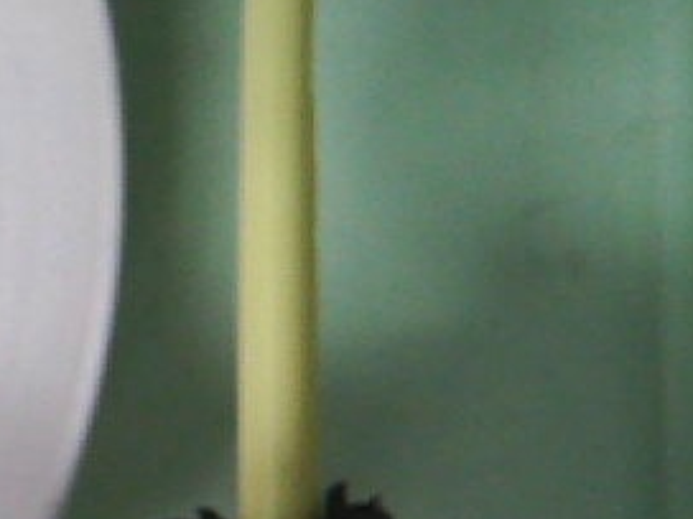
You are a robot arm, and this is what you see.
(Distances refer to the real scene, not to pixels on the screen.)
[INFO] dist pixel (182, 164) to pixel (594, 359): 2.4 in
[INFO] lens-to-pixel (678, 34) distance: 6.7 in
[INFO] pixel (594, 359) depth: 6.7 in
